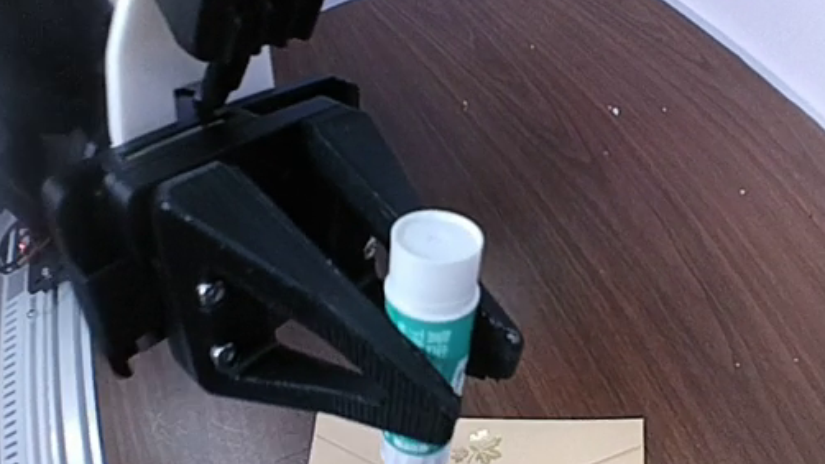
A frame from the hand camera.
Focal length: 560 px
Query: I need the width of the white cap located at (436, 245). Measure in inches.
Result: 0.7 inches
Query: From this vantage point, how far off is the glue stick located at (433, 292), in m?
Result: It's roughly 0.104 meters from the lens.
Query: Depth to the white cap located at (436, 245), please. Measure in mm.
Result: It's about 105 millimeters away.
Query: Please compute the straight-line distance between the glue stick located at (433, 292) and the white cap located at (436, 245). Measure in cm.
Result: About 0.9 centimeters.
